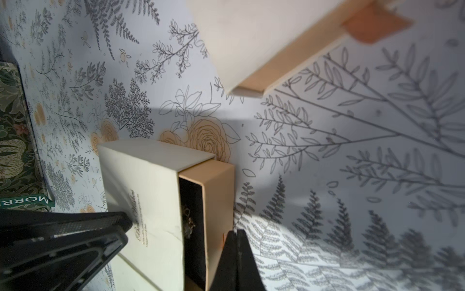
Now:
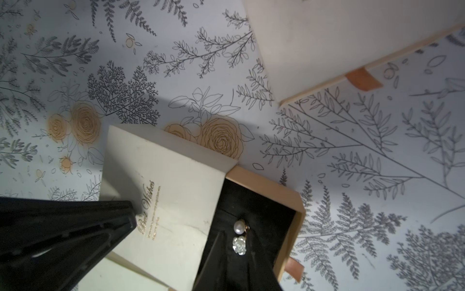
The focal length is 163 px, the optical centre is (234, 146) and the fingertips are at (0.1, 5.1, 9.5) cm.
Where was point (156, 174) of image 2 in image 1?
[133, 182]
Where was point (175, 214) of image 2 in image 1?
[155, 220]
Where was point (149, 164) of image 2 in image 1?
[126, 174]
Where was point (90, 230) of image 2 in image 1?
[77, 249]
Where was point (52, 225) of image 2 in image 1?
[39, 246]
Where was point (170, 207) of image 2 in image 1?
[150, 214]
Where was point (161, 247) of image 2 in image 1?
[153, 254]
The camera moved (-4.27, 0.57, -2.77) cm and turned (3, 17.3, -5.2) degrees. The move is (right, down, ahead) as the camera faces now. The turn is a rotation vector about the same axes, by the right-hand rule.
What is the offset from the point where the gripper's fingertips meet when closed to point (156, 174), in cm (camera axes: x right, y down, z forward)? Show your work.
In image 1: (133, 182)
Lens distortion: small
Without the rotation = (133, 182) rotated by (-3, -17.3, 5.2) degrees = (39, 189)
Parallax in x = 39 − 156 = -117 px
Pixels from centre = 39 − 234 = -195 px
Depth = (focal length × move right − pixels from centre × move ahead) / parallax = (163 × (-4.27) − (-195) × (-2.77)) / (-117) = (-696.01 − 540.15) / (-117) = -1236.16 / (-117) = 10.6 cm
Right of the camera = (x − centre x) × depth / focal length = (156 − 234) × 10.6 / 163 = -5.1 cm
Down from the camera = (y − centre y) × depth / focal length = (174 − 146) × 10.6 / 163 = 1.8 cm
From the fingertips = (right, down, depth) − fingertips = (-5.1, 1.8, 10.6) − (0.1, 5.1, 9.5) = (-5.2, -3.3, 1.1) cm
Between the fingers? no
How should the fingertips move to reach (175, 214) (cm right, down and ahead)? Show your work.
In image 1: (155, 220)
Lens distortion: small
Without the rotation = (155, 220) rotated by (-3, -17.3, 5.2) degrees = (68, 238)
Parallax in x = 68 − 175 = -107 px
Pixels from centre = 68 − 234 = -166 px
Depth = (focal length × move right − pixels from centre × move ahead) / parallax = (163 × (-4.27) − (-166) × (-2.77)) / (-107) = (-696.01 − 459.82) / (-107) = -1155.83 / (-107) = 10.8 cm
Right of the camera ≈ -3.9 cm
Down from the camera ≈ 4.1 cm
From the fingertips = (right, down, depth) − fingertips = (-3.9, 4.1, 10.8) − (0.1, 5.1, 9.5) = (-4.0, -1.0, 1.3) cm
Between the fingers? no
